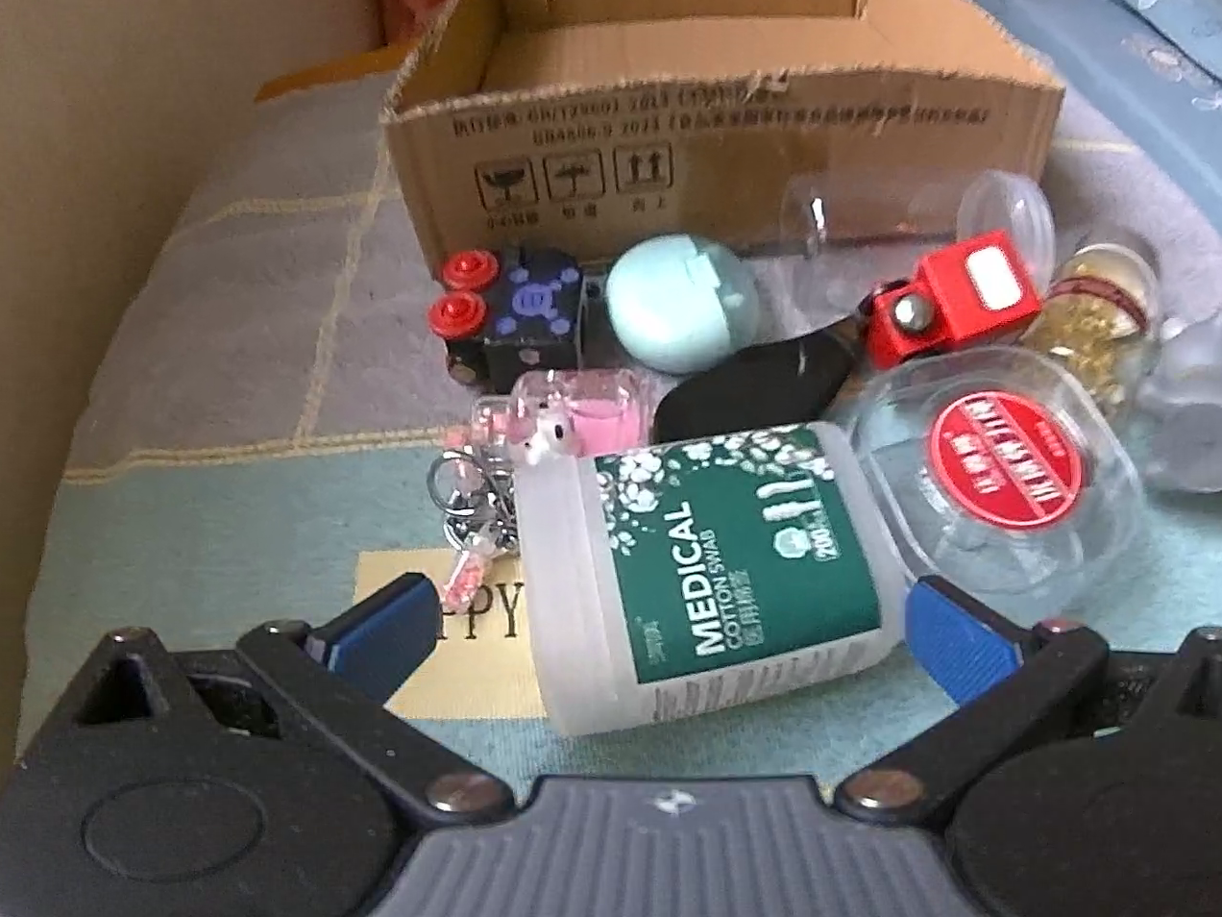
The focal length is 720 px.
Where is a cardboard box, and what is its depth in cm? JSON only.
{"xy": [594, 97], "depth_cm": 21.4}
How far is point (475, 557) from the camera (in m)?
0.194
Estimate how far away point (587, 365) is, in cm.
24.0
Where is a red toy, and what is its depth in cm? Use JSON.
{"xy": [967, 292], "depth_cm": 18.8}
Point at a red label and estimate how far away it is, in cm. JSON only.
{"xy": [999, 457], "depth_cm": 16.9}
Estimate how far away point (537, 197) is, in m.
0.241
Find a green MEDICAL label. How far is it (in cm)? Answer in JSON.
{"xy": [738, 557], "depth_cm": 15.2}
